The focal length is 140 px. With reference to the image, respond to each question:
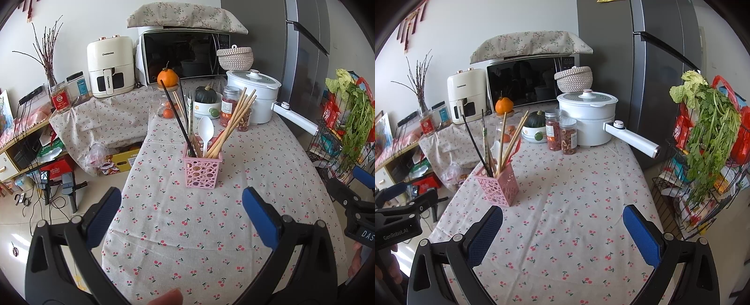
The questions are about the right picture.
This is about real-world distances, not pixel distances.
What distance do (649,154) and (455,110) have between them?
2.916 feet

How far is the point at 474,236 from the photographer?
6.5 cm

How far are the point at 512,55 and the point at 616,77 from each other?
0.517 meters

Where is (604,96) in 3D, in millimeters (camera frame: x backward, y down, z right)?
(-519, -278, 162)

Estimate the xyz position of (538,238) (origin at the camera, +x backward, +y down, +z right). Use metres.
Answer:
(-0.272, 0.153, -0.053)

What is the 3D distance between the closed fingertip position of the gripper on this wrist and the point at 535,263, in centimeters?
18.7

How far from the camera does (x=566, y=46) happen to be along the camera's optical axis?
0.524 metres

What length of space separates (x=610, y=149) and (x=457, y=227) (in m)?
0.566

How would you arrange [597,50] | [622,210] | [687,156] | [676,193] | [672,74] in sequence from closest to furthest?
[687,156], [622,210], [676,193], [672,74], [597,50]

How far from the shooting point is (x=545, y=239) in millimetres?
268

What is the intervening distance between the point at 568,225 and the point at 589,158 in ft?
0.846

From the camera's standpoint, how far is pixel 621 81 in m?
0.588

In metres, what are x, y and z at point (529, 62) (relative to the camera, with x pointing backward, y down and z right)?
(-0.545, -0.484, -0.161)

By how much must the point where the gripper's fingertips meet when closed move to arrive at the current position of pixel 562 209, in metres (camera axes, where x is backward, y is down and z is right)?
(-0.203, 0.069, -0.005)

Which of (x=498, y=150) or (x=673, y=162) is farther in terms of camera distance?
(x=673, y=162)

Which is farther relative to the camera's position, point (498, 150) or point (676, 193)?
point (676, 193)

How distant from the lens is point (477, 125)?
65.8 centimetres

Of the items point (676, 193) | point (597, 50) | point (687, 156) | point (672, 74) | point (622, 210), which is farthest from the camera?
point (597, 50)

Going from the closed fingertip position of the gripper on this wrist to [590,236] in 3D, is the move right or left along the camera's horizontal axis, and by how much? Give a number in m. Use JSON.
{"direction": "right", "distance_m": 0.054}

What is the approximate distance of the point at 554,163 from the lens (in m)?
0.473

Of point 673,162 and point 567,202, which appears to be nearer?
point 567,202

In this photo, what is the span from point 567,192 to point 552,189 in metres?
0.043

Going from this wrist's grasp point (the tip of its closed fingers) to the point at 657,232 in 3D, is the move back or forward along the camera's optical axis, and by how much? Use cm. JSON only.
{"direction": "back", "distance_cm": 6.2}

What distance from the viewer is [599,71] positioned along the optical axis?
706 mm

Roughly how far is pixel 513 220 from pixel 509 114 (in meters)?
0.434

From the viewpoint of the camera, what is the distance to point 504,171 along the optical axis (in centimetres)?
30.3

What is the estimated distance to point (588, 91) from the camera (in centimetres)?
47.9
